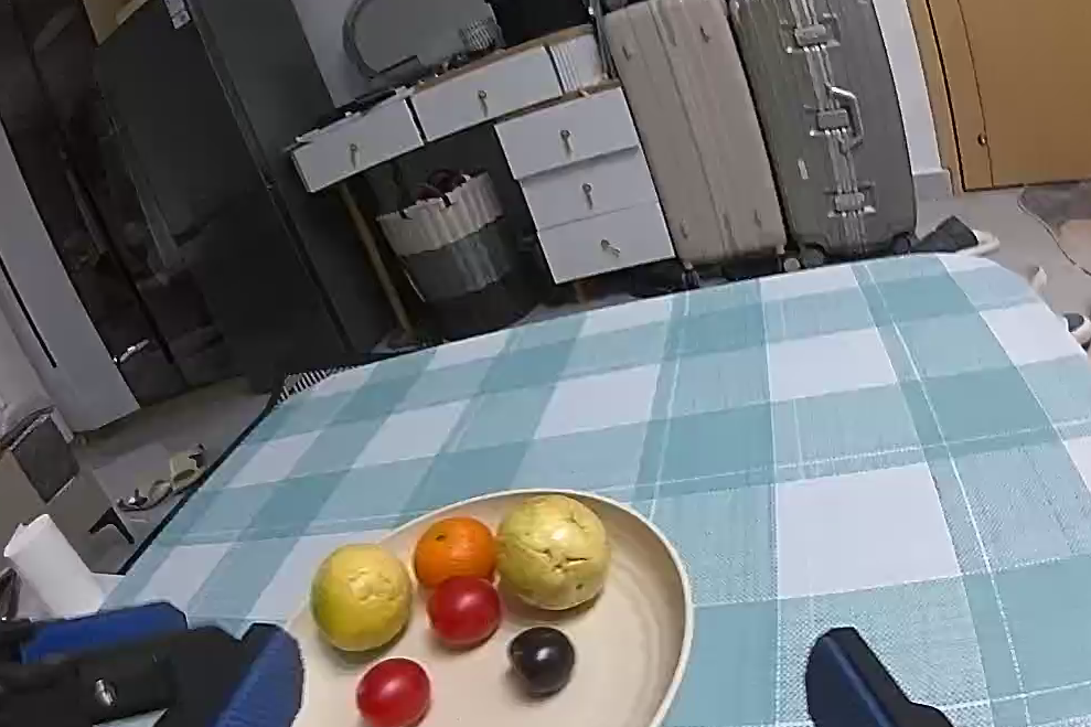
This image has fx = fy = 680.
lens-to-black refrigerator seen at x=206, y=74 distance: 62.8 inches.
the tomato seen at x=464, y=607 depth estimate: 11.0 inches.
the tomato seen at x=464, y=607 width (real): 1.2 inches.
the black refrigerator seen at x=206, y=74 distance from the tomato seen at x=464, y=607: 80.7 inches.
